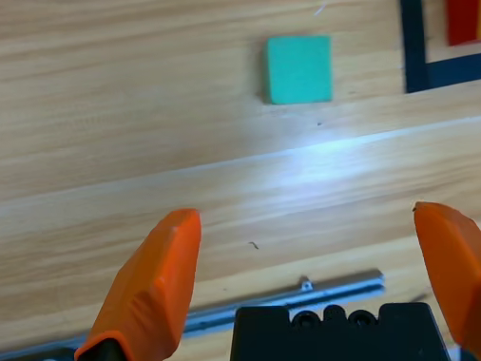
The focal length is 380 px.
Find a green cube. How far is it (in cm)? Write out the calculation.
Pixel: (298, 60)
Edges: (297, 36), (300, 103)
Apparent size = sqrt((300 - 297)^2 + (103 - 36)^2) = 67 px
Physical size ≈ 4.1 cm
Depth = focal length * physical size / apparent size = 380 * 4.1 / 67 = 23.3 cm
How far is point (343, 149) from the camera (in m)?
0.292
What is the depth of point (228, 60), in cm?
26.4
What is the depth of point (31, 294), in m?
0.280
